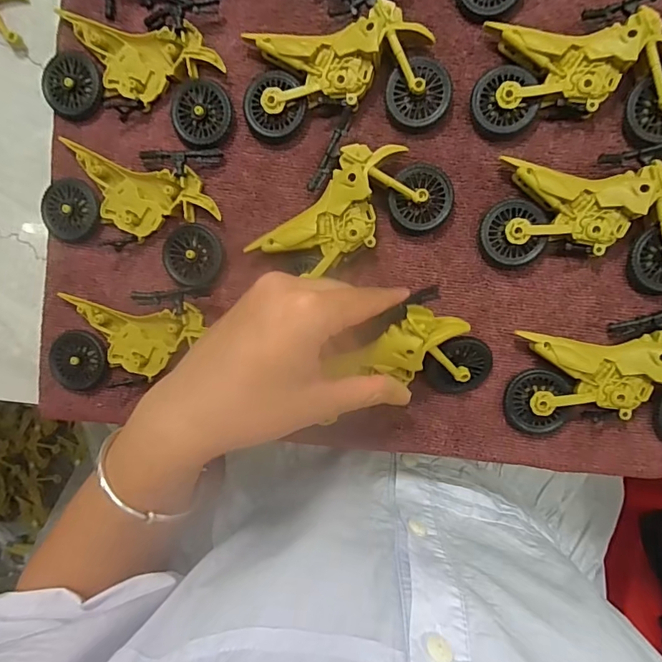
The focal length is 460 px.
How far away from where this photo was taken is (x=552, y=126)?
26.3 centimetres

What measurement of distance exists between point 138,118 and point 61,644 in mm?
278

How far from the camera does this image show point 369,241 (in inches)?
10.44

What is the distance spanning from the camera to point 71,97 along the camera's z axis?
29.0cm

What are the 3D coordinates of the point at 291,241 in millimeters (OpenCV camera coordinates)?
(-22, -51, 265)

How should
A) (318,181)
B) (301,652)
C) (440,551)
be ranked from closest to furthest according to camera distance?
(301,652)
(440,551)
(318,181)

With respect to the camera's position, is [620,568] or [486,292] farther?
[620,568]

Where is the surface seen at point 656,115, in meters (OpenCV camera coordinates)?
(0.180, -0.119, 0.248)

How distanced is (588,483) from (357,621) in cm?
29.0

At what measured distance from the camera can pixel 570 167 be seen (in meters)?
0.26

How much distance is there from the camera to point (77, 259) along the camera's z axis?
300 mm

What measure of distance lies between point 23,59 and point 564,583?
0.45 meters

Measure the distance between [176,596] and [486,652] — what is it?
0.468 ft

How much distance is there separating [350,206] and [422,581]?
0.20 metres

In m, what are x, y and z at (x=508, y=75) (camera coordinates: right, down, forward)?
(0.100, -0.143, 0.256)

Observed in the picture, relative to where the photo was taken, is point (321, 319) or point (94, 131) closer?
point (321, 319)

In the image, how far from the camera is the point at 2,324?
1.030ft

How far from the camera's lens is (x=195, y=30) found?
0.28m

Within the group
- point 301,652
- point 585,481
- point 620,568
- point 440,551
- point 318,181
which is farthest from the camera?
point 620,568

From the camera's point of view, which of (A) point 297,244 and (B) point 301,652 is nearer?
(B) point 301,652

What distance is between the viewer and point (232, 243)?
0.945 feet

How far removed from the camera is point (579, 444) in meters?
0.26

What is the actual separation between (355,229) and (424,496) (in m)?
0.18
